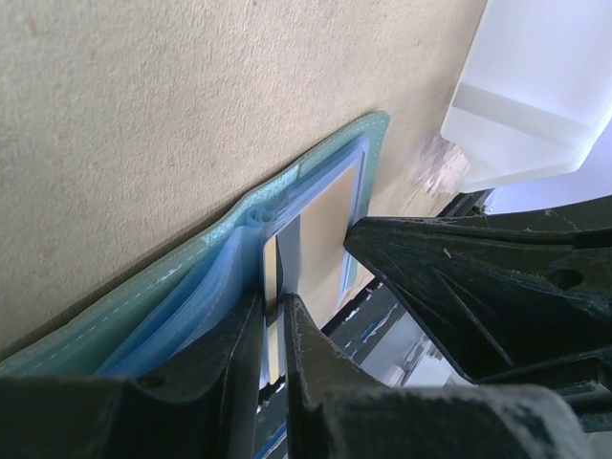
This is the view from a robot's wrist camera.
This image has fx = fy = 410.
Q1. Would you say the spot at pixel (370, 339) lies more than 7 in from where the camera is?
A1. Yep.

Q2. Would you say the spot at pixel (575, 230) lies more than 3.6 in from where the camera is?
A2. Yep.

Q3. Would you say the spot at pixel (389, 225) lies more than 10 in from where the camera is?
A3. Nope.

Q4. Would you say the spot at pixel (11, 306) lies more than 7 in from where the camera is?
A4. Nope.

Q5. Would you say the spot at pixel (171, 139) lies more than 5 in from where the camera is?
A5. Nope.

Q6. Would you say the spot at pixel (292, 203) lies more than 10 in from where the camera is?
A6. Nope.

